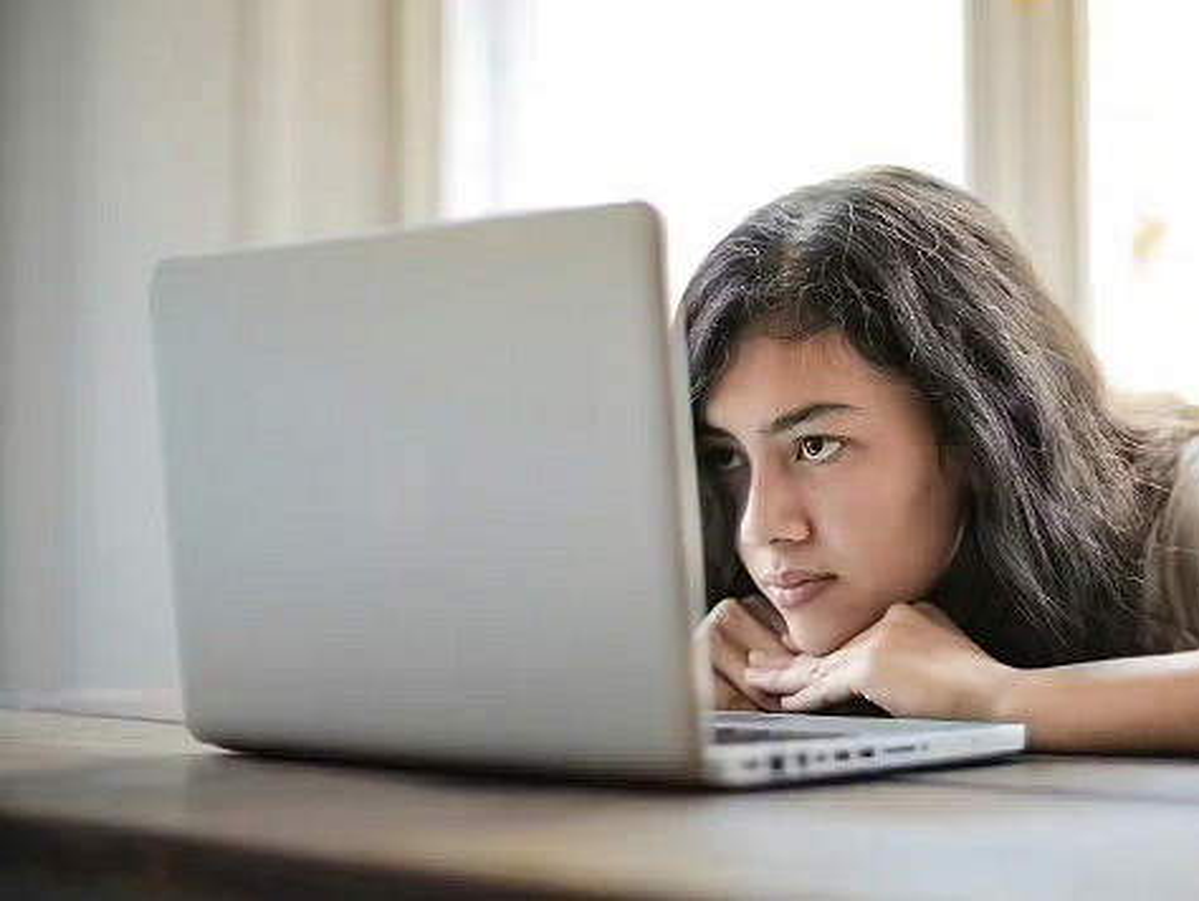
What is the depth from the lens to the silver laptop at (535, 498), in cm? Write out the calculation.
Edge pixels: (188, 722), (1023, 727)
Real size across the line of sight ~ 34.6 cm
Size in pixels = sqrt((1023 - 188)**2 + (727 - 722)**2) = 835 px
Focal length ~ 2040 px
Depth = focal length * real size / size in pixels = 2040 * 34.6 / 835 = 84.5 cm
